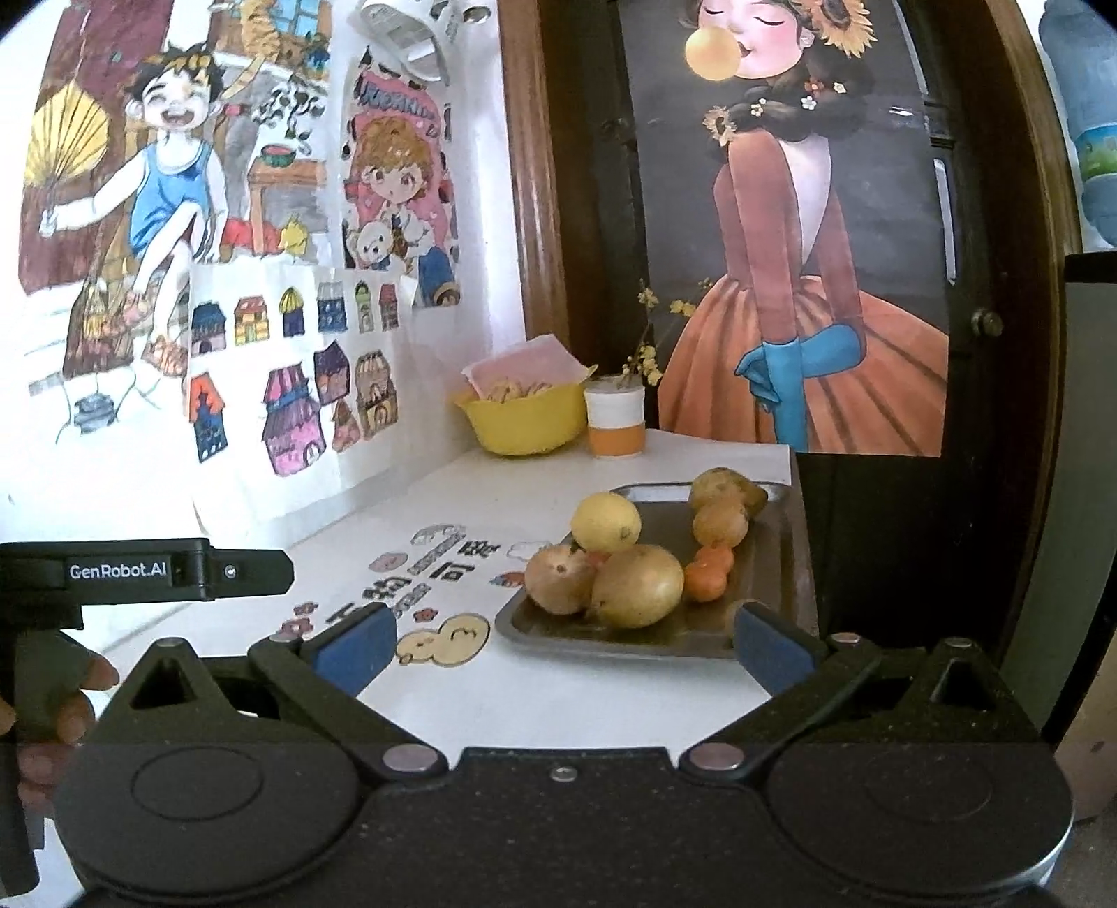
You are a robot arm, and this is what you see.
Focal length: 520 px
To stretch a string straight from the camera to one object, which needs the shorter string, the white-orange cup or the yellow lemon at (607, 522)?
the yellow lemon
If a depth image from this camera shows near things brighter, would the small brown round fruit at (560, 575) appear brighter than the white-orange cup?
yes
